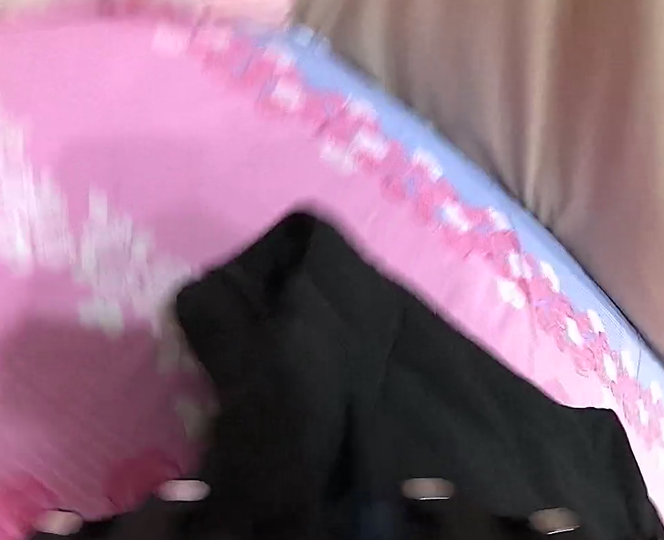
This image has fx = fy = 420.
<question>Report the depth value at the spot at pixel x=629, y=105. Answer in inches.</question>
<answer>13.7 inches</answer>
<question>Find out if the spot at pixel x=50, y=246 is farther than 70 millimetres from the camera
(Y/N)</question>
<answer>Y</answer>
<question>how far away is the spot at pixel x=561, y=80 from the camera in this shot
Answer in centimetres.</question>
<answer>38.8 centimetres</answer>
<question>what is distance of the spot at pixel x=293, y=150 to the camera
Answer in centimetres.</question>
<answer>31.1 centimetres</answer>
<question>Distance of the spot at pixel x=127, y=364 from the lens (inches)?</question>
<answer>6.2 inches</answer>
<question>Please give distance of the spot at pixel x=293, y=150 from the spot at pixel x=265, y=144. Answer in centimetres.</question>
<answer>2.4 centimetres</answer>
